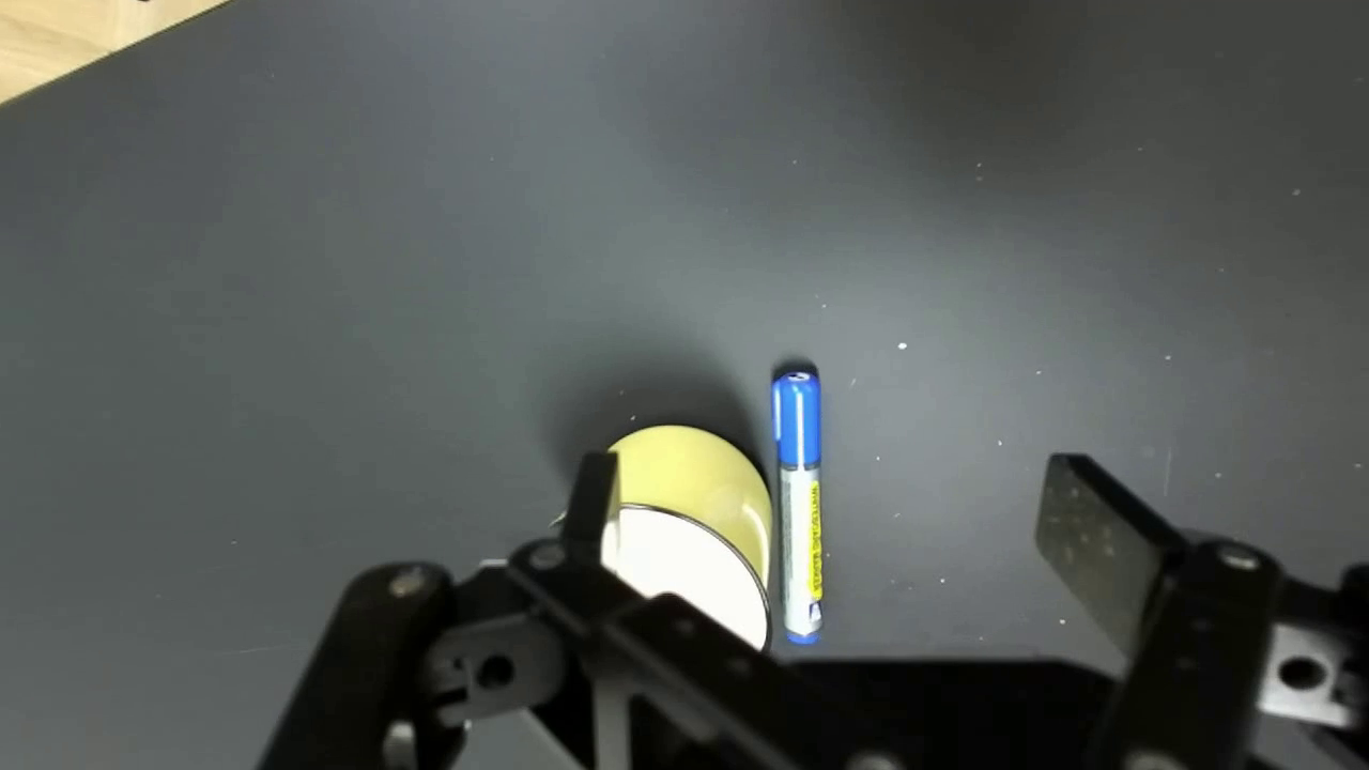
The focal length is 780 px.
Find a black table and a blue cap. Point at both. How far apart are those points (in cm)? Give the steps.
Black table: at (352, 267), depth ≈ 35.1 cm
Blue cap: at (799, 424), depth ≈ 33.6 cm
Gap across the image ≈ 20.9 cm
Depth gap = 35.1 − 33.6 = 1.5 cm
Distance = √(gap across the image² + depth gap²) = √(20.9² + 1.5²) = 21.0 cm
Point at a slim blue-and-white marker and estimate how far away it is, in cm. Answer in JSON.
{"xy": [801, 508], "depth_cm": 34.8}
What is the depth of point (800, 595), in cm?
36.5
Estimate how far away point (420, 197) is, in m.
0.334
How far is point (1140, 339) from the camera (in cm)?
31.5
